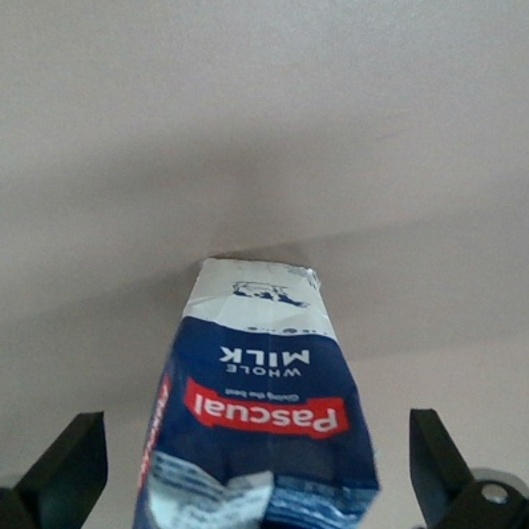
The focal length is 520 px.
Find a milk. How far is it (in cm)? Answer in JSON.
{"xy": [258, 422], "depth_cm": 16.4}
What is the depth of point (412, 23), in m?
0.286
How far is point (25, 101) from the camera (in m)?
0.291
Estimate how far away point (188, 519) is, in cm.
13.5
